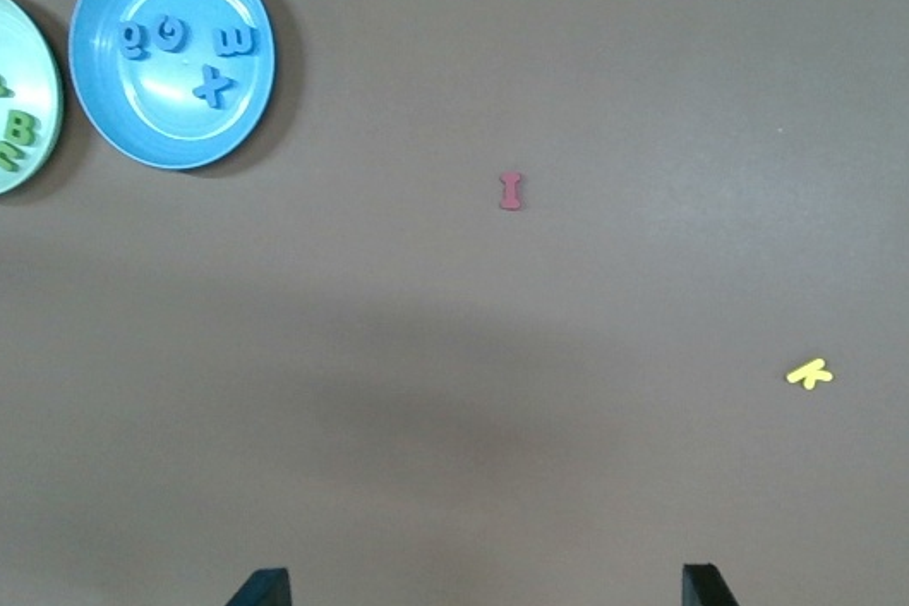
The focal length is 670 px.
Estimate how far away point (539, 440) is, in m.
0.619
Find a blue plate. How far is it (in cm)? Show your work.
Location: (172, 35)
Opposite edges: (69, 54), (273, 54)
Apparent span = 273 - 69 = 204 px
Actual span ≈ 19.3 cm
Depth = focal length × actual span / apparent span = 670 × 19.3 / 204 = 63.4 cm
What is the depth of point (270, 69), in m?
0.587
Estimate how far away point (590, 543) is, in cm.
62.5
